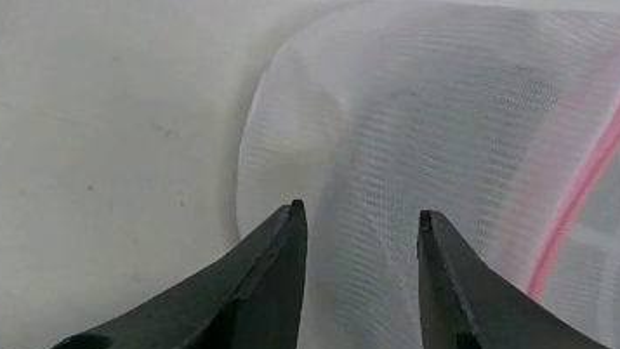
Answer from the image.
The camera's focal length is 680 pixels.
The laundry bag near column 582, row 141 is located 6.3 cm from the end effector's fingertips.
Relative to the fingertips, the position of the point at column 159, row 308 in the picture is lower.
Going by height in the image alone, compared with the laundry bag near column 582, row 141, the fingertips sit lower.
